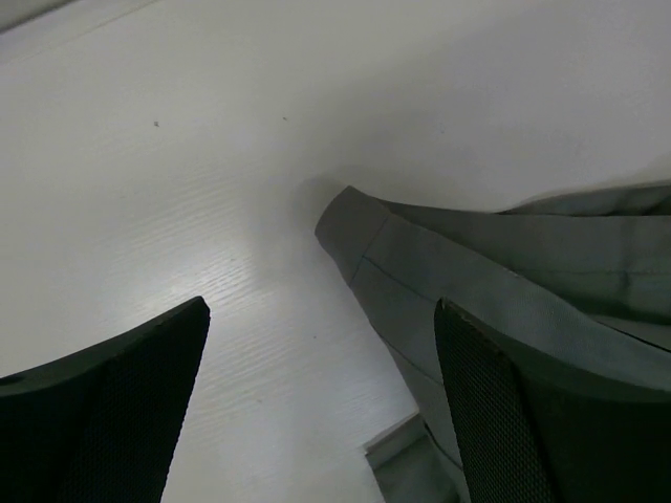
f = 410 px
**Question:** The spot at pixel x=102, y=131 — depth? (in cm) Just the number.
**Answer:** 28.4

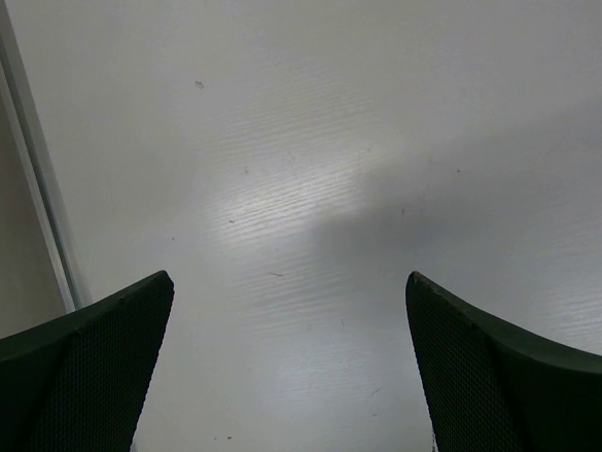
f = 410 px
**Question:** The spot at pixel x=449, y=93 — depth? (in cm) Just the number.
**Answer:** 30.4

